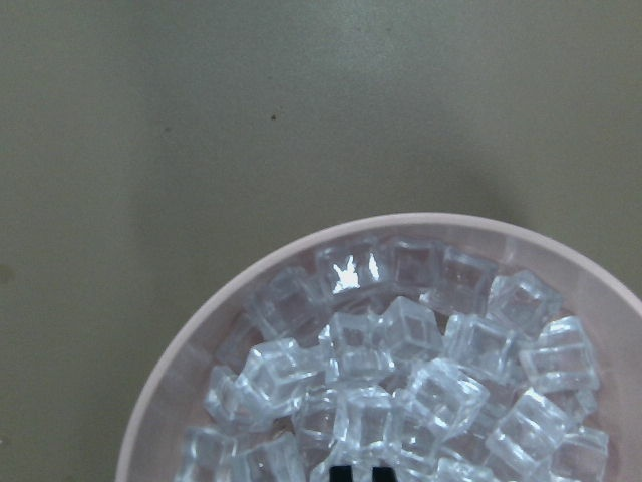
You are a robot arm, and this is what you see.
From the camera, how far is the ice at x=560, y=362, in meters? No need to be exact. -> 0.19 meters
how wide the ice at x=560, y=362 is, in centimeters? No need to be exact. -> 3 centimeters
